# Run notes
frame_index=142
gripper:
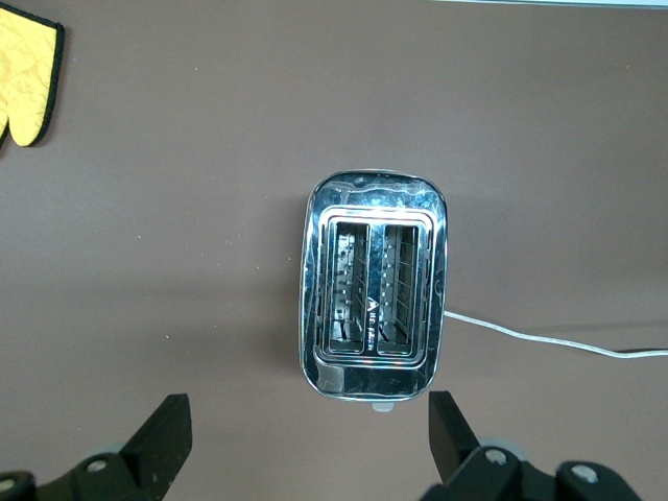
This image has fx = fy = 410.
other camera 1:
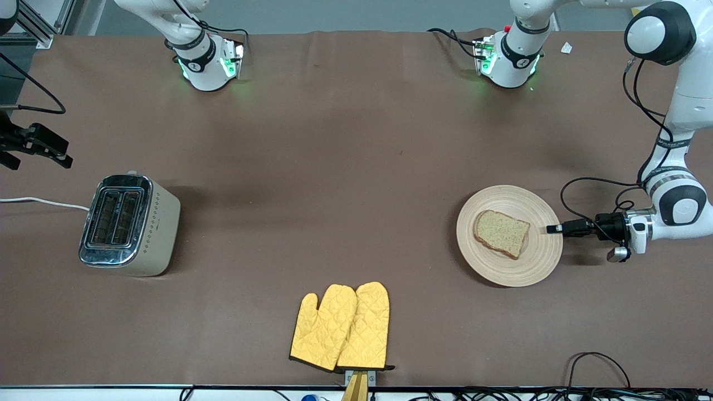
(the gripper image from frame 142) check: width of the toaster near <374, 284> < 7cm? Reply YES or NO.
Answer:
NO
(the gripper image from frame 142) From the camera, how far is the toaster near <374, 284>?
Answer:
43.2cm
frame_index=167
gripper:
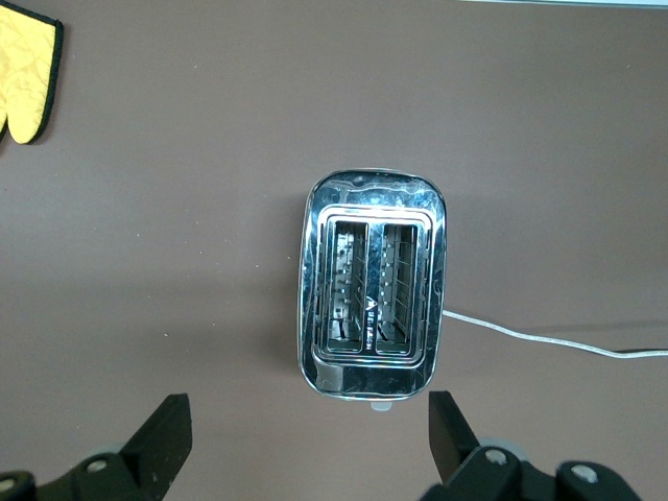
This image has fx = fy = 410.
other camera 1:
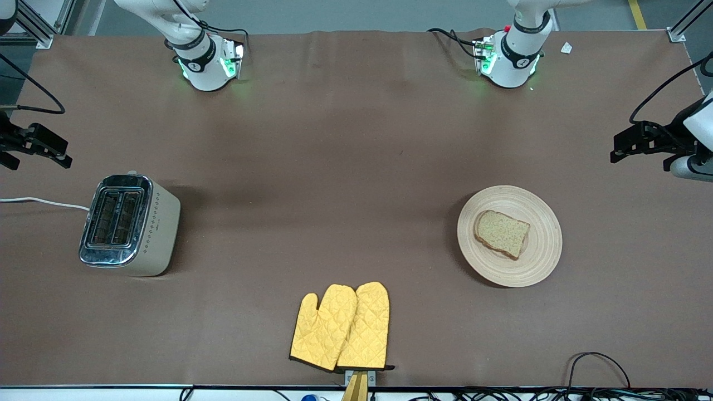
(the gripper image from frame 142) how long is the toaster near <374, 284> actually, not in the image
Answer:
24.9cm
